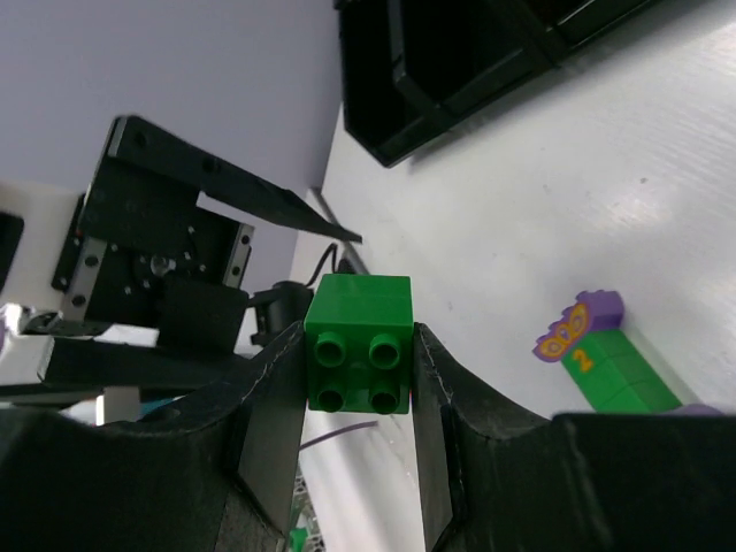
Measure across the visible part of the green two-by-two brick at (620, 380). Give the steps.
Actual size ≈ 4.3 cm
Opposite edges: (591, 405), (645, 360)
Size in pixels = √((645 - 591)² + (405 - 360)²) = 70 px
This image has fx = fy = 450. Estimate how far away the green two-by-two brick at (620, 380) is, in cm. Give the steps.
Distance = focal length × actual size / size in pixels = 450 × 4.3 / 70 = 27.6 cm
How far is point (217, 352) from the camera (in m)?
0.259
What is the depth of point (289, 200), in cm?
23.1
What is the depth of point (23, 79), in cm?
56.6
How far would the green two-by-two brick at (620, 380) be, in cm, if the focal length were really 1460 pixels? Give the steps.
Distance = focal length × actual size / size in pixels = 1460 × 4.3 / 70 = 89.7 cm
